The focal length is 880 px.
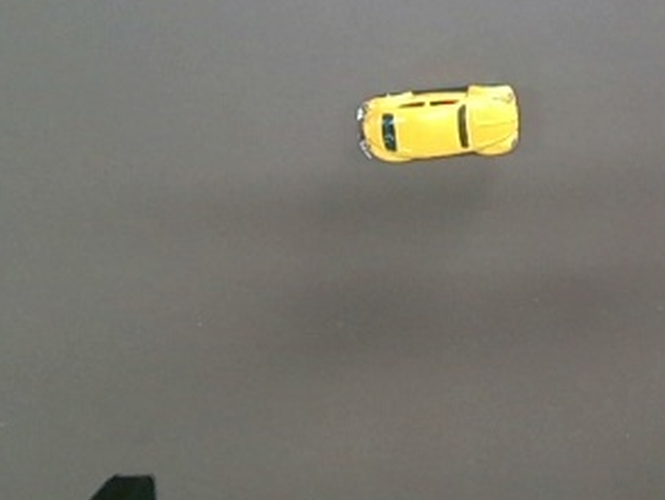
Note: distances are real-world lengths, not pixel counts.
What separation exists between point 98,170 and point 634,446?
1.468 feet

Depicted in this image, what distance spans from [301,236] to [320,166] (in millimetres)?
54

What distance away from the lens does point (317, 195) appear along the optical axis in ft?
2.093

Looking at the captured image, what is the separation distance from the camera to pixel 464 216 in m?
0.626

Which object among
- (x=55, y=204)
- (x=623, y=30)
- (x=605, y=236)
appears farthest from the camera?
(x=55, y=204)

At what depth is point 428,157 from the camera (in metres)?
0.616

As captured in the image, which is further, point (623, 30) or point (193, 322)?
point (193, 322)

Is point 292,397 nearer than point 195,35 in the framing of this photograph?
No

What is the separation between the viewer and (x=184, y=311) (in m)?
0.680

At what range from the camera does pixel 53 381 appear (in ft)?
2.342

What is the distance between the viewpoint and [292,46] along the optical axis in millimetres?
607

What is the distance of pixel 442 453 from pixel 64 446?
0.953 feet

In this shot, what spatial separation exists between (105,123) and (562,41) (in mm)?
326

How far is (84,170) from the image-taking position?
65.8 cm

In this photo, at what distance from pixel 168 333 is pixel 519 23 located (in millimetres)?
344

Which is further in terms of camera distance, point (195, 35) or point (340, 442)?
point (340, 442)

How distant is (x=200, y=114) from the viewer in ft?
2.073

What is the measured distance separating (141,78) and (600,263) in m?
0.352

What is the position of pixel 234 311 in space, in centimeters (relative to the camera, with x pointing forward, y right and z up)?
(67.5, -7.0, -4.3)

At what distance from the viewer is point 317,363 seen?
2.225ft

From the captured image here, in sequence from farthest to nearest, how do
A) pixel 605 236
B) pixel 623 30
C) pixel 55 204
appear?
pixel 55 204 → pixel 605 236 → pixel 623 30

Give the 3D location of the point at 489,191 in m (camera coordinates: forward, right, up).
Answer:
(0.617, 0.112, 0.042)

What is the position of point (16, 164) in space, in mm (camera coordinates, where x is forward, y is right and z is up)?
(664, -222, 63)
